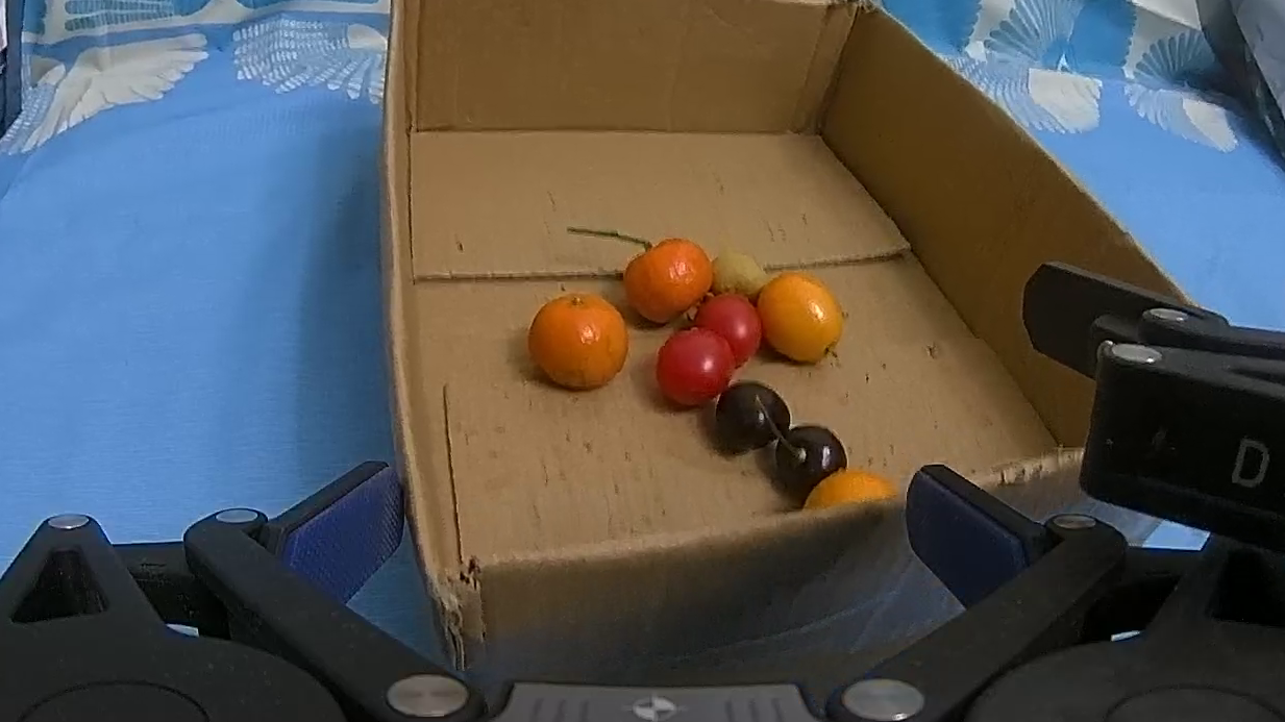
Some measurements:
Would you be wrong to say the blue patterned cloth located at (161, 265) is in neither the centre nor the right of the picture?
No.

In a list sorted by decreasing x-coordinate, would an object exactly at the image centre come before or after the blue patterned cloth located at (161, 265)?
Before.

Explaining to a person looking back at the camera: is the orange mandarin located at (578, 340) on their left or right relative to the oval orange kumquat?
Right.

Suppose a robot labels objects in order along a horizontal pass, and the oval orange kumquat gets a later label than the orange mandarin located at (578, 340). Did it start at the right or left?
Left.

